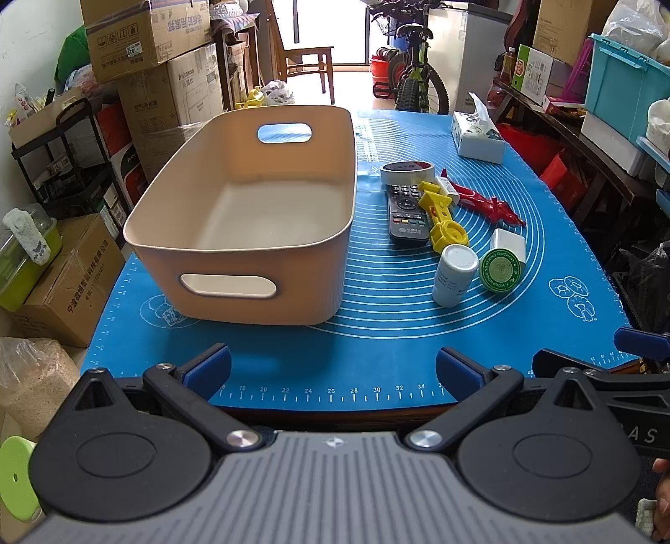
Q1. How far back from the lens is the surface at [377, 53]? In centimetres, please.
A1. Around 185.9 centimetres

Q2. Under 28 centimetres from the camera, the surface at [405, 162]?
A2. No

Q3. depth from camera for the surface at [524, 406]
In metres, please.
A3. Around 0.080 metres

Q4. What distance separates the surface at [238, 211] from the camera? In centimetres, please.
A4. Around 40.9 centimetres

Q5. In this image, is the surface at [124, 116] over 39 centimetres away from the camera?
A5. Yes

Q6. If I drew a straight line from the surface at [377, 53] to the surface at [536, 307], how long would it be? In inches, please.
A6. Around 89.0 inches

